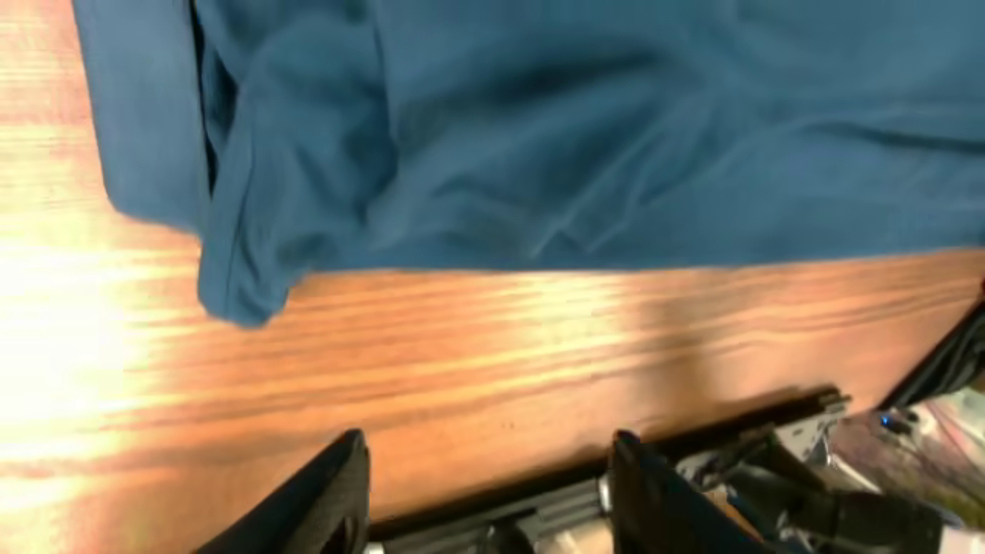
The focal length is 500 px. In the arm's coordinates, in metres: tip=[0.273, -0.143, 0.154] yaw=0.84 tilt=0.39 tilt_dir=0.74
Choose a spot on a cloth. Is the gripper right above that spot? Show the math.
Cloth: pixel (350, 133)
Spot straight below the gripper: (361, 200)
Gap right in the picture ≈ -0.001 m
Gap up in the picture ≈ 0.028 m
Picture right, in the arm's axes = (cos(yaw), sin(yaw)) = (cos(0.84), sin(0.84)) = (0.667, 0.745)
Picture up, in the arm's axes = (-sin(yaw), cos(yaw)) = (-0.745, 0.667)
Move = gap right × picture right + gap up × picture up = -0.001 × (0.667, 0.745) + 0.028 × (-0.745, 0.667) = (-0.022, 0.018) m
Target = tip + move = (0.273, -0.143) + (-0.022, 0.018) = (0.251, -0.125) m
Length of the move = √((-0.022)² + 0.018²) = 0.028 m
Lined up (within 0.02 m)? 0.028 ≥ 0.02, so no
